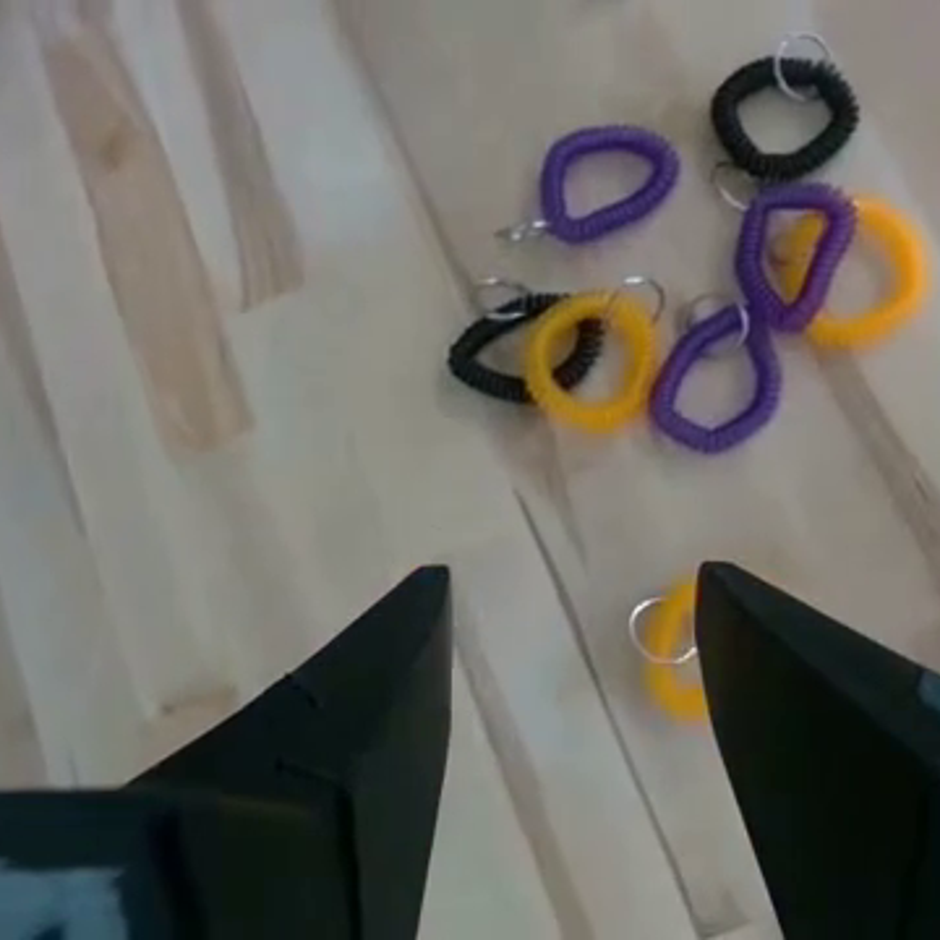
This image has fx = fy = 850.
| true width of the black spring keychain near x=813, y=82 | 5.1 centimetres. |
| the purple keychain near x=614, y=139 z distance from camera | 32.8 centimetres. |
